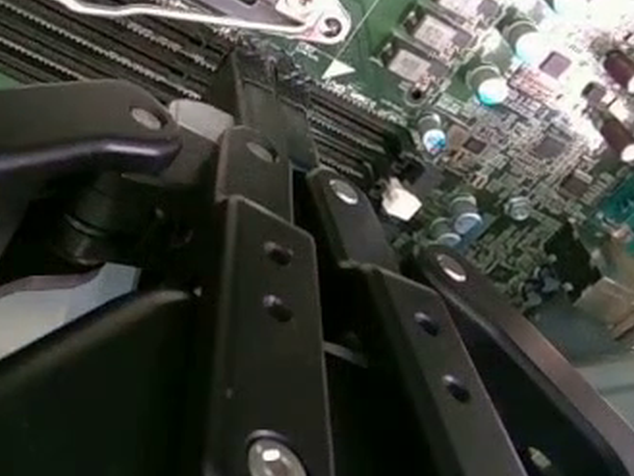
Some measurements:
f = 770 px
Input: Find the distance between point [276, 424] and the camera. In m, please.
Output: 0.069m
Input: Say how far point [571, 342] is from point [422, 351]. In m, please.
Output: 0.170m
Input: Between point [322, 22] and point [577, 382], which is nearer the lens?
Output: point [577, 382]
Input: how far is point [577, 382] from point [505, 247] in real life
In m, please.
Output: 0.143m
Input: depth of point [571, 342]
In m, please.
Output: 0.248m
Input: For this image, determine the depth of point [505, 247]. In m, please.
Output: 0.252m
Input: Estimate the camera's range to point [147, 10]. In m, please.
Output: 0.186m
Input: Compute the depth of point [422, 351] in camera coordinates. In m, please.
Output: 0.091m
